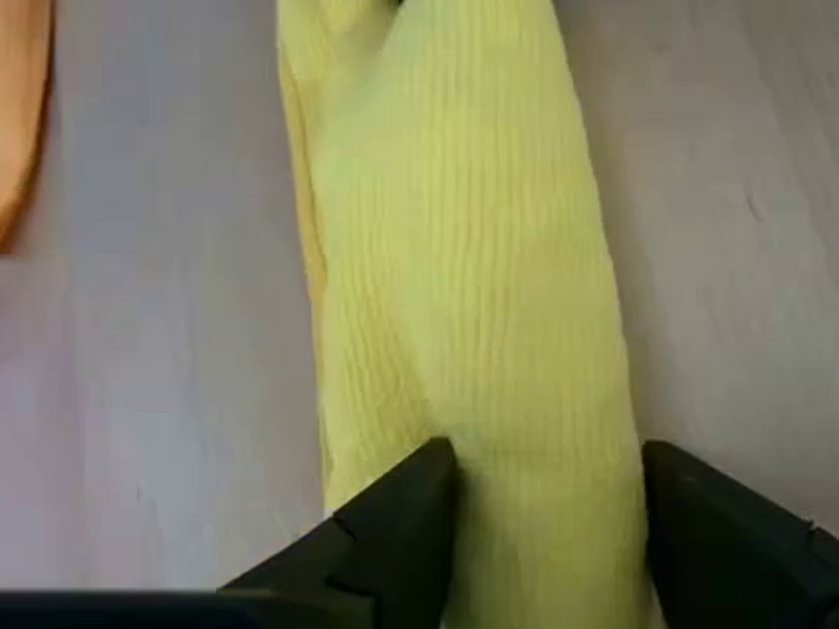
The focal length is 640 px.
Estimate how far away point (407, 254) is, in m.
0.12
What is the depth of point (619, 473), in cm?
10.0
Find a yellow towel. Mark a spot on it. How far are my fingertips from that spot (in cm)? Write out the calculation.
Where the fingertips would meet: pixel (551, 475), depth: about 11.0 cm
Yellow towel: pixel (471, 350), depth: about 10.6 cm
Forward = object depth - fingertip depth = 10.6 - 11.0 = -0.4 cm
Right of the fingertips: about -1.4 cm
Down from the fingertips: about -2.1 cm
Distance = sqrt(forward^2 + right^2 + down^2) = sqrt((-0.4)^2 + (-1.4)^2 + (-2.1)^2) = 2.6 cm
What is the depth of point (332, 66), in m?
0.14
